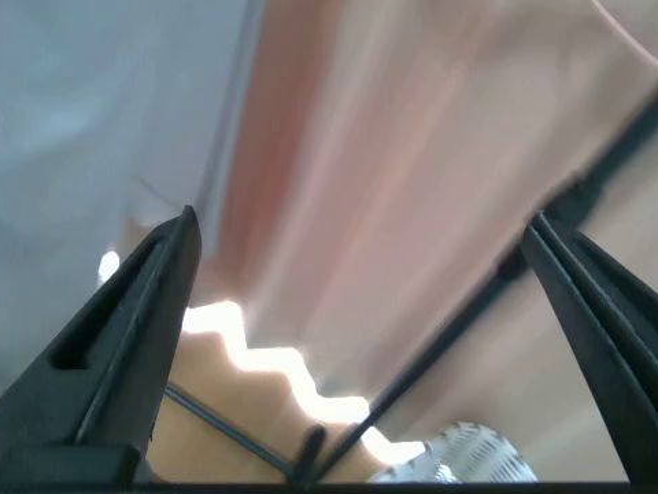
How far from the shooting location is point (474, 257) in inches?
24.98

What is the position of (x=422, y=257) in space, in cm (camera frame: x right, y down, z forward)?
(14.0, 1.6, 66.5)

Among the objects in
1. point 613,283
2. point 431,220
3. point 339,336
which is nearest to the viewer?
point 613,283

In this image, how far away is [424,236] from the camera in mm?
641

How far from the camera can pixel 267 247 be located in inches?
30.97

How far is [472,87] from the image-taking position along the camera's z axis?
48.9 cm

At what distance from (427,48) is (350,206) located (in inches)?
9.67

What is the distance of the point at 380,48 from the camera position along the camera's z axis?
0.499 meters

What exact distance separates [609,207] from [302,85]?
0.407 metres

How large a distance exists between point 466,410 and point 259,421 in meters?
0.404

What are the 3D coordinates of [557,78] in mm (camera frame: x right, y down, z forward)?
(236, -173, 455)

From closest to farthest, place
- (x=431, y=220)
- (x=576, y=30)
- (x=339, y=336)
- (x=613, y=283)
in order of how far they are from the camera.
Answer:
1. (x=613, y=283)
2. (x=576, y=30)
3. (x=431, y=220)
4. (x=339, y=336)

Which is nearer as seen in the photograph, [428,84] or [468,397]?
[428,84]

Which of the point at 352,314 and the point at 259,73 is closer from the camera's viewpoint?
the point at 259,73

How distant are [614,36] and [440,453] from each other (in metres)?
0.501

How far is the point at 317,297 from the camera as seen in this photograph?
81.0 cm

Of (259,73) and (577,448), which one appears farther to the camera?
(577,448)

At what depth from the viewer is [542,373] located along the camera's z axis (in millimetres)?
737

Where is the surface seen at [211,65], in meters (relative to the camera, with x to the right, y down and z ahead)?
(-0.155, -0.241, 0.592)

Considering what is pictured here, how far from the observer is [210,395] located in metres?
0.868

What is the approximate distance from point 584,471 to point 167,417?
0.788 m

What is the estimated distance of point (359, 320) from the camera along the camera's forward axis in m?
0.806

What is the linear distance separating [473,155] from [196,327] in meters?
0.674
